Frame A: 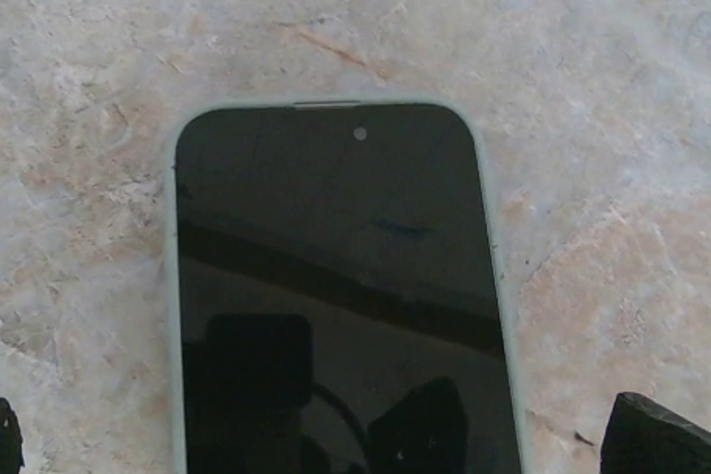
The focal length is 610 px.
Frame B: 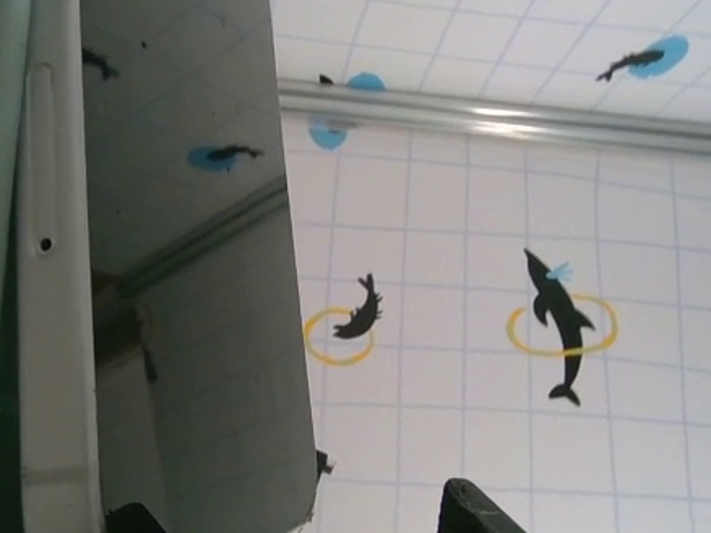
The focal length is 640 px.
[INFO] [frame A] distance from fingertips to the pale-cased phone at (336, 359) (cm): 3.4
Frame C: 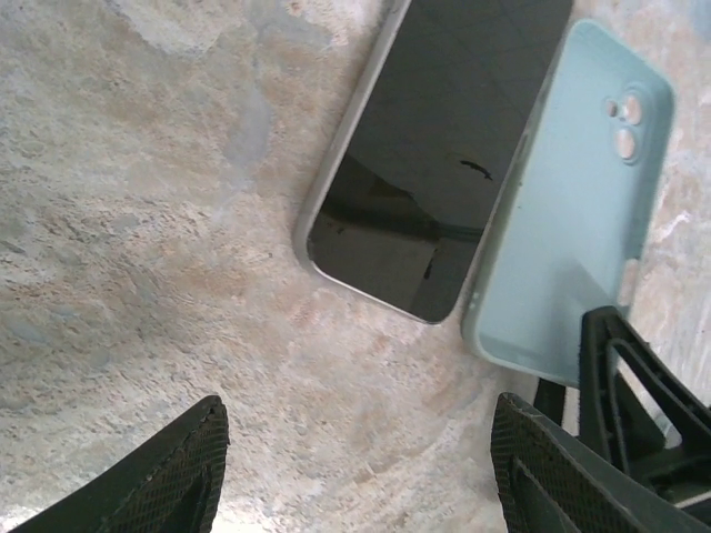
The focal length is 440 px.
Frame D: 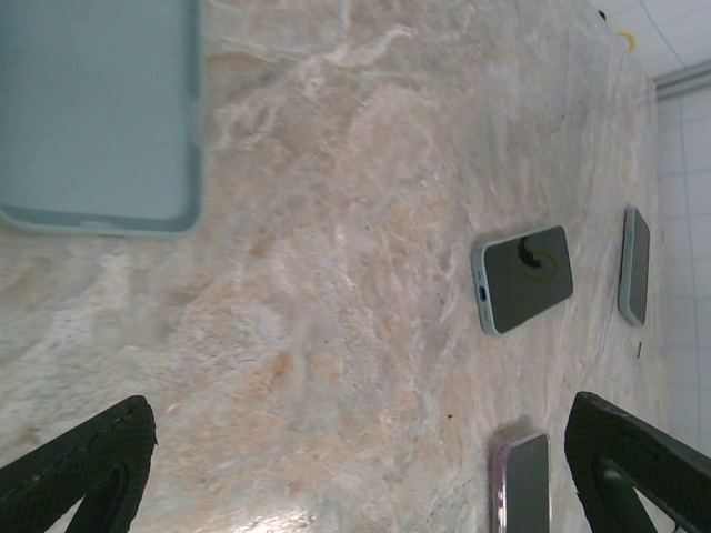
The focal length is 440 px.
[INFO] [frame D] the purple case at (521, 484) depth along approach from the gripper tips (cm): 15.4
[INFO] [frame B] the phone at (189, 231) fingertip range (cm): 4.7
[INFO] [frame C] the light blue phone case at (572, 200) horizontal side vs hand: right
